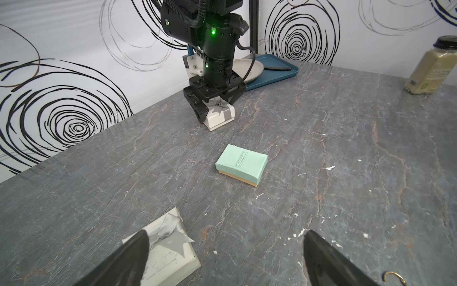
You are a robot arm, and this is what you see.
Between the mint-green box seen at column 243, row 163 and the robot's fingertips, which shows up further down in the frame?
the robot's fingertips
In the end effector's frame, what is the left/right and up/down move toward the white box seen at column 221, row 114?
1.3 centimetres left, 2.8 centimetres down
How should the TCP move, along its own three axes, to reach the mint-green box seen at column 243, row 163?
2.9 centimetres right, 6.6 centimetres down, 17.2 centimetres forward
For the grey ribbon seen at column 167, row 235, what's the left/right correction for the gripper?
7.4 centimetres left
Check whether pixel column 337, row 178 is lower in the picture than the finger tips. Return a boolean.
false
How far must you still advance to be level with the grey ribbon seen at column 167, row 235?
6.7 centimetres
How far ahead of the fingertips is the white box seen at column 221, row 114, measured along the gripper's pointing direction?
31.3 centimetres
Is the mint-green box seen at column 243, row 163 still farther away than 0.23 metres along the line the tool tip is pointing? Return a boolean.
false
